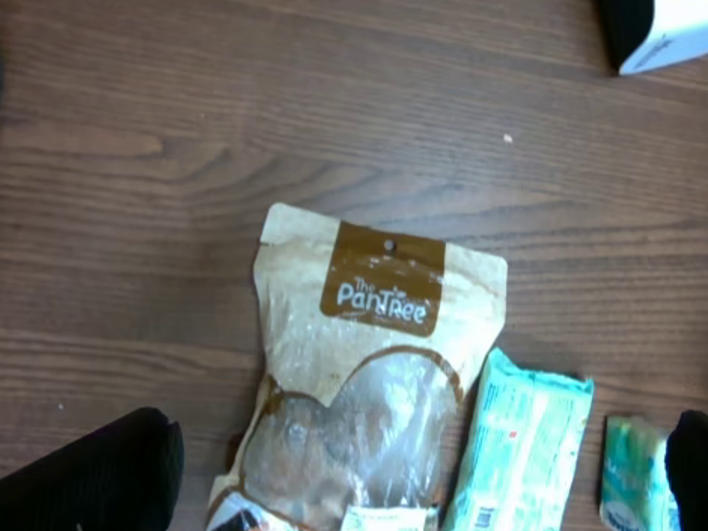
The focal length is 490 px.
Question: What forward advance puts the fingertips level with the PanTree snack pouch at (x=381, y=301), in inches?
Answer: approximately 7.0 inches

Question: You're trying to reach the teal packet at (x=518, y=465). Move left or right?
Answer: right

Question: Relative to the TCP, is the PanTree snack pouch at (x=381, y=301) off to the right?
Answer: nope

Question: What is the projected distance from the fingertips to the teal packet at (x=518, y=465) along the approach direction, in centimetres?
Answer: approximately 15.0 centimetres

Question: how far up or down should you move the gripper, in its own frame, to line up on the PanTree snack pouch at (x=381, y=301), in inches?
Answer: down by 2.9 inches

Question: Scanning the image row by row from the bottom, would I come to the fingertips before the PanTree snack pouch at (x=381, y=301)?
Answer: yep

